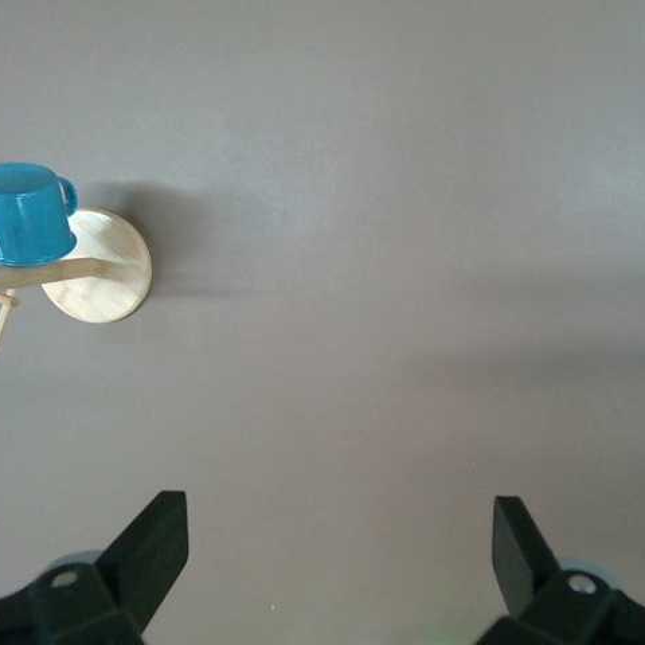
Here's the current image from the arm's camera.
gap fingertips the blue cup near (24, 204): 42.5 centimetres
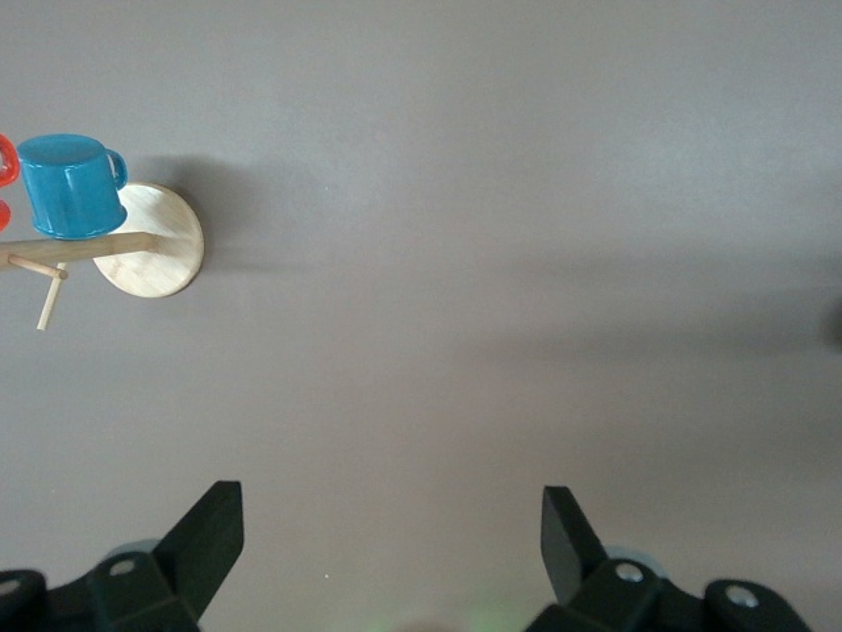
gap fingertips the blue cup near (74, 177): 42.3 centimetres
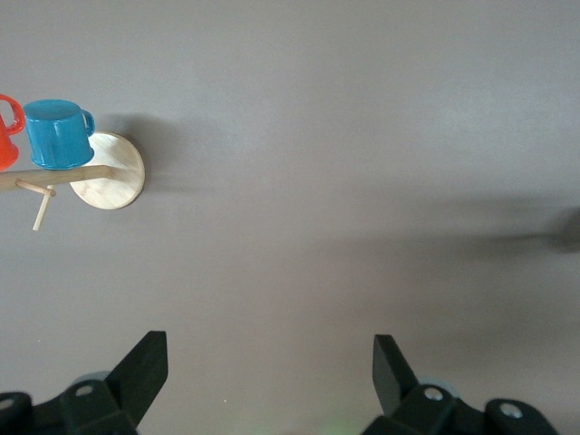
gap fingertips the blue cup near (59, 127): 42.7 centimetres
